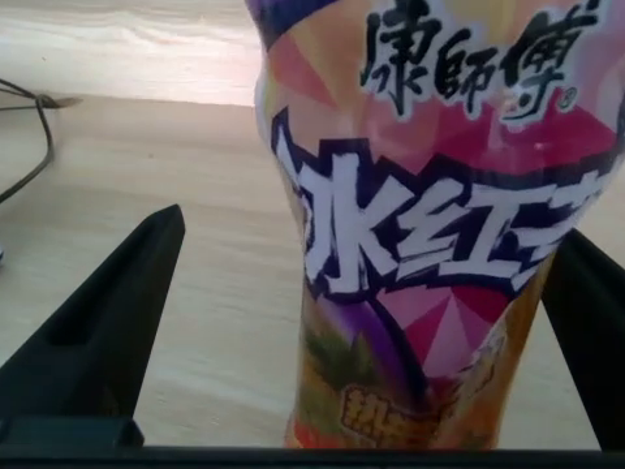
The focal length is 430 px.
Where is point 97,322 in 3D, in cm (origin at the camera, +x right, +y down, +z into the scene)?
(-4.2, 1.7, 8.3)

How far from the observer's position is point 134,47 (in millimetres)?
540

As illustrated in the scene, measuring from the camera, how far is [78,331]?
0.264ft

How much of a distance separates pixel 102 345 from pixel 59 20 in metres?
0.633

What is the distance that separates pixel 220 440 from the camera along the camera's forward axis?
0.172 meters

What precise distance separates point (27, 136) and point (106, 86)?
14.7 cm

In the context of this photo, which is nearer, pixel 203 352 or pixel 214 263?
pixel 203 352

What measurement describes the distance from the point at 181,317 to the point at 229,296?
0.028 m

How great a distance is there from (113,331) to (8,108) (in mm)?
616

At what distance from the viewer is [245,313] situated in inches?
9.04

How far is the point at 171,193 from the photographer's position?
0.345 m

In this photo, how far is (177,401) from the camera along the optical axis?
0.614 ft

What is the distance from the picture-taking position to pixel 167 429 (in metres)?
0.176

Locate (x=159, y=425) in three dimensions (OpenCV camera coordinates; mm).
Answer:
(-64, 80, 178)

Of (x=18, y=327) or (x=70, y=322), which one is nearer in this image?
(x=70, y=322)

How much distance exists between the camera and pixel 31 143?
17.65 inches

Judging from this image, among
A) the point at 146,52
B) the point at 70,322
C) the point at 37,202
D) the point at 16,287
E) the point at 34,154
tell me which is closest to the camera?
the point at 70,322

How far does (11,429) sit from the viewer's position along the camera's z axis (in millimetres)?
61

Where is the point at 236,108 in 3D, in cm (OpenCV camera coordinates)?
(-9.2, -15.1, 51.7)

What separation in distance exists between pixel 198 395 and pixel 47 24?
59.0cm

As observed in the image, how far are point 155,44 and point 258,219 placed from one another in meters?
0.352

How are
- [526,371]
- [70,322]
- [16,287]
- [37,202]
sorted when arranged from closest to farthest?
[70,322]
[526,371]
[16,287]
[37,202]

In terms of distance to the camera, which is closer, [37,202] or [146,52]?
[37,202]
